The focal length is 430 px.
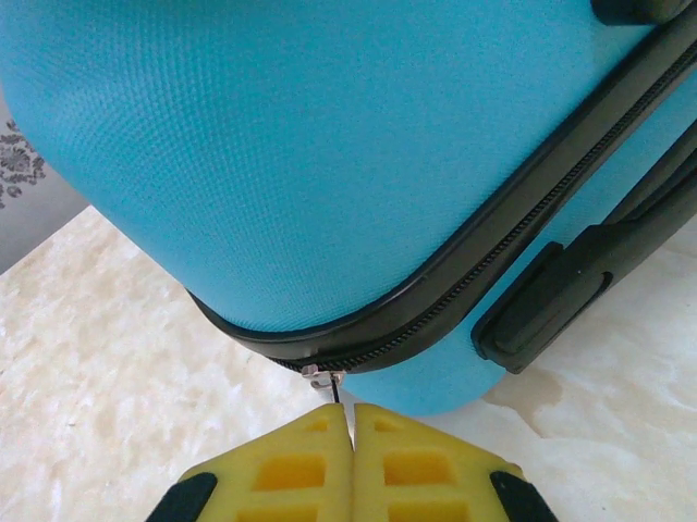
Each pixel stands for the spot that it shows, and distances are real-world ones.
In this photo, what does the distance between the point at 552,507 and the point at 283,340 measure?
135 millimetres

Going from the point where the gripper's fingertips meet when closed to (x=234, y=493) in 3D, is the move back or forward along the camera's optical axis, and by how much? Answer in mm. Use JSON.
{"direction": "back", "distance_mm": 34}

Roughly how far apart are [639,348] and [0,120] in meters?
0.647

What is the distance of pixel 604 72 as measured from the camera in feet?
0.342

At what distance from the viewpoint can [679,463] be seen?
0.516 ft

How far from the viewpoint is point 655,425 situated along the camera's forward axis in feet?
0.548

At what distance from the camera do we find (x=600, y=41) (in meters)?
0.098

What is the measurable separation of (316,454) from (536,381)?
155 millimetres

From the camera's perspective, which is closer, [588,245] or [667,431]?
[588,245]

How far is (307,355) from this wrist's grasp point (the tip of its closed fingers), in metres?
0.022

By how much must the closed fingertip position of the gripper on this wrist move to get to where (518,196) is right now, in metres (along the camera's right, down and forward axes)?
(0.041, -0.052, 0.012)

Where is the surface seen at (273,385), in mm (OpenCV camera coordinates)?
(-43, 70, 249)

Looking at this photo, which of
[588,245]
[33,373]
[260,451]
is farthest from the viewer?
[33,373]

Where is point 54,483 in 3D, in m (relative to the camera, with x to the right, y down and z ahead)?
(-0.184, 0.137, 0.266)

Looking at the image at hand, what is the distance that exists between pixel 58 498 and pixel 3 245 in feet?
1.387

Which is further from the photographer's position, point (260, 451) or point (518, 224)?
point (518, 224)

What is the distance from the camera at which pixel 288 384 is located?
246 millimetres

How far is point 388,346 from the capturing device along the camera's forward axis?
4.40 inches

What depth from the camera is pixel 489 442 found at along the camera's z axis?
0.186m

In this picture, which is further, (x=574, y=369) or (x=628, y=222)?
(x=574, y=369)

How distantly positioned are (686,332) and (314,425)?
0.184 metres

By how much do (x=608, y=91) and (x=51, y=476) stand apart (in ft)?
1.150

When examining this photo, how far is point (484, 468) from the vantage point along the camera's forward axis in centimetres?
6.5

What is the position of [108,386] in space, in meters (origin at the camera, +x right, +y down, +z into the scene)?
(-0.171, 0.086, 0.302)

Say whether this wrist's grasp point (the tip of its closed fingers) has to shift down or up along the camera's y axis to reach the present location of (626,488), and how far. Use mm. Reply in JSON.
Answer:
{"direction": "down", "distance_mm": 48}

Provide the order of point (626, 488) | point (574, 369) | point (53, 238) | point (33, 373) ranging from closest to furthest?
point (626, 488) → point (574, 369) → point (33, 373) → point (53, 238)

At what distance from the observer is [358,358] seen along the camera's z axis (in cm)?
11.1
